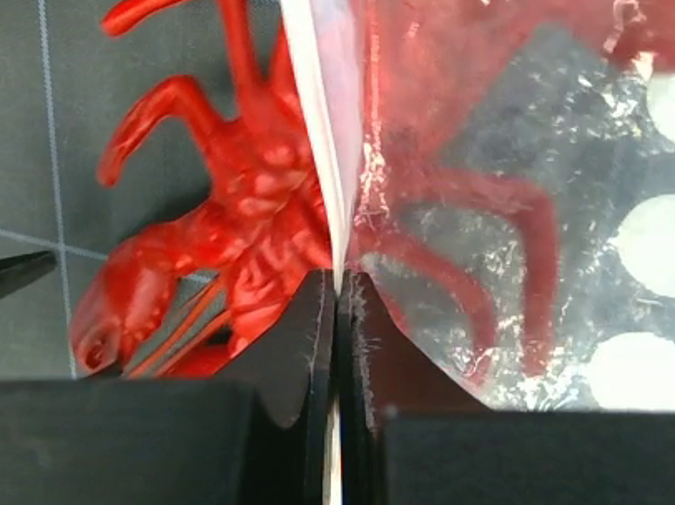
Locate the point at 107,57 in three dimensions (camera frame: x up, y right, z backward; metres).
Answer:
(0.074, -0.087, -0.241)

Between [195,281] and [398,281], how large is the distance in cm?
8.8

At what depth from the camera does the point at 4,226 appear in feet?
0.96

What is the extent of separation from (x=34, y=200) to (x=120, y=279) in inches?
2.49

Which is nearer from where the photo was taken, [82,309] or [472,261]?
[472,261]

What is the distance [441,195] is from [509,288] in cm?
3.6

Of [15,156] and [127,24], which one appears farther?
[15,156]

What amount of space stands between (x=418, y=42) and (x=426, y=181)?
0.140 feet

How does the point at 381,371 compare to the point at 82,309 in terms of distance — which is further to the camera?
the point at 82,309

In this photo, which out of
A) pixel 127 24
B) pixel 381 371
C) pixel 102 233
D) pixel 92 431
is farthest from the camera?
pixel 102 233

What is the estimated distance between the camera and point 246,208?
0.20 metres

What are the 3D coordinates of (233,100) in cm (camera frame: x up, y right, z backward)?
(5.4, -3.6, -22.7)

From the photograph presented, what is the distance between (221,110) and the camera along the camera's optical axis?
230mm

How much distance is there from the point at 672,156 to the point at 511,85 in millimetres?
49

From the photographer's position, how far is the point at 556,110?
7.20 inches

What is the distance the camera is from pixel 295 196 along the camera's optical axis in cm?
19.9

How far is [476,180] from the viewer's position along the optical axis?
197 mm

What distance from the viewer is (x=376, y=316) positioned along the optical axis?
4.42 inches

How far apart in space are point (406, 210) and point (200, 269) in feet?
0.30

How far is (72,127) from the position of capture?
0.849 ft

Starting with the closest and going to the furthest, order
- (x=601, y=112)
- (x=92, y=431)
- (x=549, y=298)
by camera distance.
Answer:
(x=92, y=431), (x=601, y=112), (x=549, y=298)

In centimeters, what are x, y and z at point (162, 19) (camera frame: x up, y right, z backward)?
(8.3, -6.2, -22.6)

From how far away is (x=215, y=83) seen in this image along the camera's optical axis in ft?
0.75
